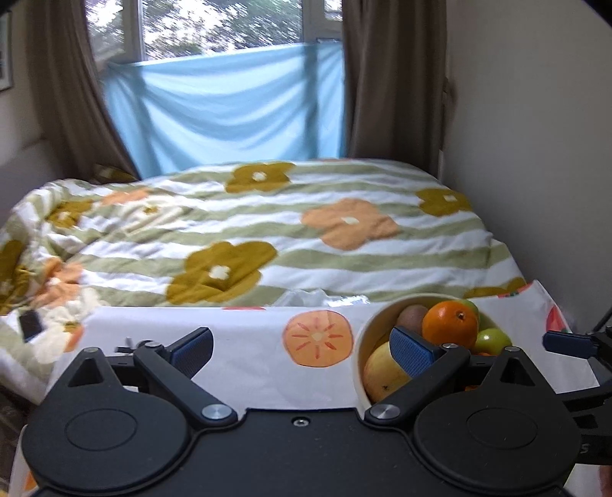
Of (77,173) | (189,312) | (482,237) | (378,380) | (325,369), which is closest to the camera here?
(378,380)

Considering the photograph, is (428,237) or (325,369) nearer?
(325,369)

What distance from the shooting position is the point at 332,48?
44.97 inches

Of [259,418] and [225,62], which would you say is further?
[225,62]

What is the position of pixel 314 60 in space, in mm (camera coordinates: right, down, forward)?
(64, -1050, 1188)

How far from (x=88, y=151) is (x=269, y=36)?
1216 mm

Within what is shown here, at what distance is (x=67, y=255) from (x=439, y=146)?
5.675ft

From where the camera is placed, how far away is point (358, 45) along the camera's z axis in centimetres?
102.5

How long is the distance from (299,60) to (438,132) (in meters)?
0.794

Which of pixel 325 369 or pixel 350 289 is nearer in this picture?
pixel 325 369

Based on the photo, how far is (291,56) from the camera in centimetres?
116.9

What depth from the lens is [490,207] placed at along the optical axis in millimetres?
969

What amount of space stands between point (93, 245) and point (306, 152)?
1.174 m

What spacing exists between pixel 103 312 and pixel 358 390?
14.97 inches

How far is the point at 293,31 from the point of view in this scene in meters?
1.088

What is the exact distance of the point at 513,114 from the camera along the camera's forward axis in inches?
27.89

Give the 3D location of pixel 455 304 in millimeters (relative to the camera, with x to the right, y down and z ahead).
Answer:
(152, 38, 252)

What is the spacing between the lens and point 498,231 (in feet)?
3.093

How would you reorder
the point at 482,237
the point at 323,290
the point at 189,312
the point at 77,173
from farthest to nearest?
1. the point at 77,173
2. the point at 482,237
3. the point at 323,290
4. the point at 189,312

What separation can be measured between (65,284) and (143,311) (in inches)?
24.69

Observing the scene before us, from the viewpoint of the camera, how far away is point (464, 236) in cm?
75.1

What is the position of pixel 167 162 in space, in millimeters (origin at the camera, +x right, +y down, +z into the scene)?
(-777, -597, 1442)

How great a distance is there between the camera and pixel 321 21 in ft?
3.429
